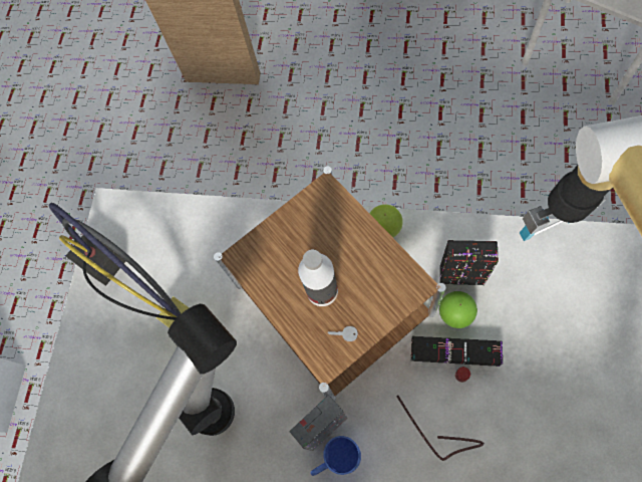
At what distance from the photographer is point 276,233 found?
116.3 cm

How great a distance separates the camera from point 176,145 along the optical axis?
257.7 centimetres

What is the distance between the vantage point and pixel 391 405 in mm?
1225

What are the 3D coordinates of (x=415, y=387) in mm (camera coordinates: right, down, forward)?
(194, 300, 1234)

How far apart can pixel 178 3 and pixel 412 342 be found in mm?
1637

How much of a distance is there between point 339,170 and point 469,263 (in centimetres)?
135.7

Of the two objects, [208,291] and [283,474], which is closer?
[283,474]

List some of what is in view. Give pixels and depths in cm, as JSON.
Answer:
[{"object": "mug", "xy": [340, 456], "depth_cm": 119.5}, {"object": "box", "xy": [456, 350], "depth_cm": 121.4}]

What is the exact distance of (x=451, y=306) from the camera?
3.993 ft

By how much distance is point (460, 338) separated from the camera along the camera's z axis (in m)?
1.222

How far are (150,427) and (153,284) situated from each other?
15.43 inches

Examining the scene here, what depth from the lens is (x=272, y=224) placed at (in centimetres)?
117.0

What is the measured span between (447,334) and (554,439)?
27.9 centimetres

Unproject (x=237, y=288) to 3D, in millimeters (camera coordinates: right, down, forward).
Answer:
(-190, 108, 1342)

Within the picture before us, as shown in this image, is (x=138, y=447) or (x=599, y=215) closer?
(x=138, y=447)

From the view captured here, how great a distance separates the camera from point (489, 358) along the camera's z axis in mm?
1203

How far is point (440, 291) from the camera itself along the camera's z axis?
109.4cm

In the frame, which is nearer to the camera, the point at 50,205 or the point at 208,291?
the point at 50,205
